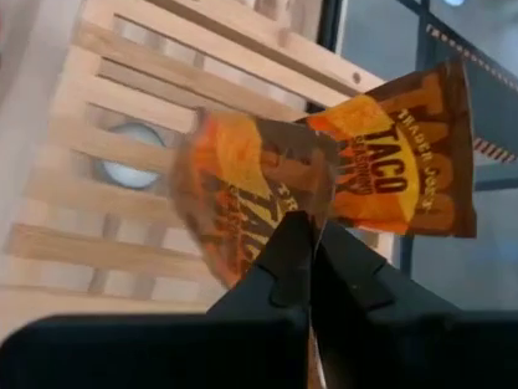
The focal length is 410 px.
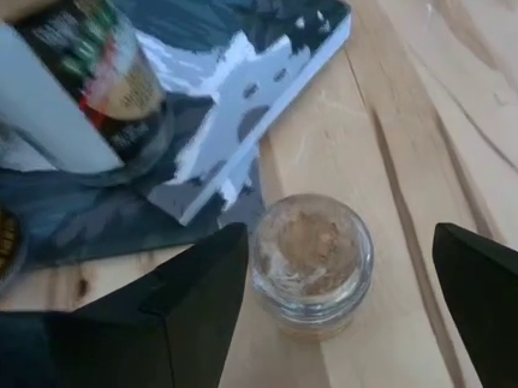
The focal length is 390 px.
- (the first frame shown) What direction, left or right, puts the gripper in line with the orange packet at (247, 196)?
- left
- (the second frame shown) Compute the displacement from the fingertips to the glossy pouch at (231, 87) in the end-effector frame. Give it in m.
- 0.043 metres to the left, 0.030 metres up, 0.105 metres forward
